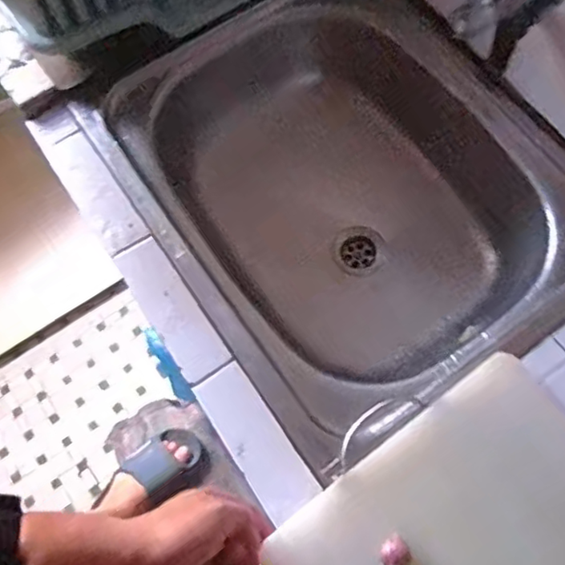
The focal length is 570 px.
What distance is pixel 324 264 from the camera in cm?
71.9

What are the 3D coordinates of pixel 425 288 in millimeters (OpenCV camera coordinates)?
(176, 7, 699)

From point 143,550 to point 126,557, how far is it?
1.1 cm

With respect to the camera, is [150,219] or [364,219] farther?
[364,219]

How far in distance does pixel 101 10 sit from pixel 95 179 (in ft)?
0.550

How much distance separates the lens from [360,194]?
727mm

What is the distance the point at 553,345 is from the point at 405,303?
203mm

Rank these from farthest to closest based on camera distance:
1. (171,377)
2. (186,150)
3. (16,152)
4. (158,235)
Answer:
(16,152) > (171,377) > (186,150) > (158,235)

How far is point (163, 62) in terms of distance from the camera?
63.1cm

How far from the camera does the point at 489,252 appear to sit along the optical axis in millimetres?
688

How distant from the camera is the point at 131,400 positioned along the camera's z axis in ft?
4.213

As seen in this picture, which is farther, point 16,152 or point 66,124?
point 16,152

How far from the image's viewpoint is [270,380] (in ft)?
1.735

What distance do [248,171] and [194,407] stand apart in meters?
0.708

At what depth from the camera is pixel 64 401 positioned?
1.304m

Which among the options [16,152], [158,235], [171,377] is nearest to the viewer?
[158,235]

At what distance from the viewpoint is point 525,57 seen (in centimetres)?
57.9

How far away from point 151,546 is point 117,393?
3.098ft

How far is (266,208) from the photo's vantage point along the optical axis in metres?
0.712

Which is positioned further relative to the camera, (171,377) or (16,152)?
(16,152)

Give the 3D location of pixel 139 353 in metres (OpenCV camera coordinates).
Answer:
(-0.328, 0.160, 1.313)

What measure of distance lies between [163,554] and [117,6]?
50.1cm

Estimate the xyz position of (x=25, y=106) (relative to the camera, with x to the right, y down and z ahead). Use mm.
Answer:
(-276, -189, 605)
